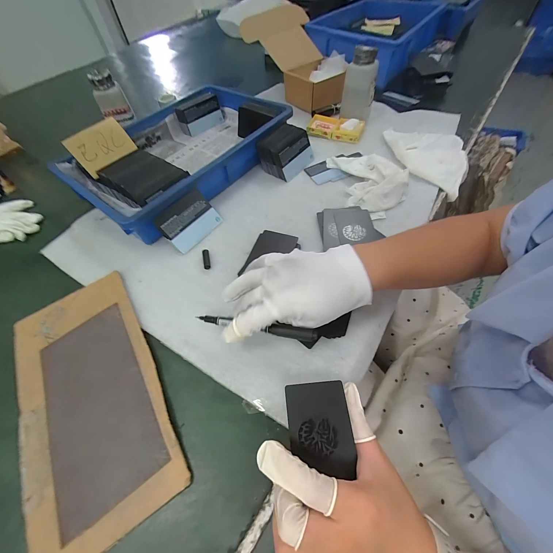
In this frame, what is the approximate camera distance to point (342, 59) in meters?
0.628

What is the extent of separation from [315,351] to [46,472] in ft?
0.920

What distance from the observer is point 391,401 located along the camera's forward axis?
0.357 meters

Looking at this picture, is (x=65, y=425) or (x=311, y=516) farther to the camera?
(x=65, y=425)

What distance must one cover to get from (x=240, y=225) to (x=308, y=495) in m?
0.337

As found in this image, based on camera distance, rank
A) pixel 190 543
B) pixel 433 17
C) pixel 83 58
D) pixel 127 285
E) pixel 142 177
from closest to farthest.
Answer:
pixel 190 543, pixel 127 285, pixel 142 177, pixel 433 17, pixel 83 58

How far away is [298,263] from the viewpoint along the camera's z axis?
256mm

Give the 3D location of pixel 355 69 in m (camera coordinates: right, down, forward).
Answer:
(0.142, -0.373, 0.472)

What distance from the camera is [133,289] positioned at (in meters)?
0.353

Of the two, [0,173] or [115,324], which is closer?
[115,324]

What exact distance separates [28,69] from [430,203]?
1.646 m

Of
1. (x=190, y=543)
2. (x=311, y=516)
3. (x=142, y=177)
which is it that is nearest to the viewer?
(x=311, y=516)

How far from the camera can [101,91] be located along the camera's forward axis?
48.4 centimetres

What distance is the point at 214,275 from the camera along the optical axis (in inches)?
14.08

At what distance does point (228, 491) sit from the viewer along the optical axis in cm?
23.2

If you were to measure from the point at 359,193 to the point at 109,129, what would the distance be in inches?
16.41

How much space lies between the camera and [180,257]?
14.97 inches

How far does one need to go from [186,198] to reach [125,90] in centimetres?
100.8

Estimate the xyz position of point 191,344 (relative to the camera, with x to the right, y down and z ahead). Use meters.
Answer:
(-0.100, 0.081, 0.308)

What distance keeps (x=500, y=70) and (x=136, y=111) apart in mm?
1541

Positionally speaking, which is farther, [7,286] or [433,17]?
[433,17]

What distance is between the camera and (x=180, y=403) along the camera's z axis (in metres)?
0.274

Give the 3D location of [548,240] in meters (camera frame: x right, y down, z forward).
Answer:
(0.240, -0.031, 0.230)
